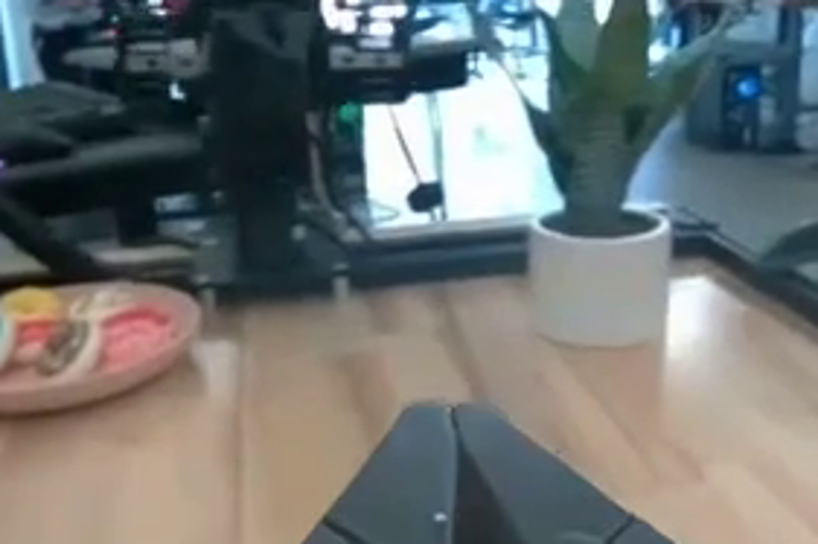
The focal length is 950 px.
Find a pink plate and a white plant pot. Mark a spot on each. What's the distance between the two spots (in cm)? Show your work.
Pink plate: pixel (24, 394), depth ≈ 57.0 cm
White plant pot: pixel (598, 277), depth ≈ 61.6 cm
Difference in the image plane ≈ 36.2 cm
Depth difference = 61.6 - 57.0 = 4.6 cm
Total distance = √(difference in the image plane² + depth difference²) = √(36.2² + 4.6²) = 36.5 cm
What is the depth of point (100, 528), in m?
0.46
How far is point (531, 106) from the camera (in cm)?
63.9
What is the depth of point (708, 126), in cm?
493.1
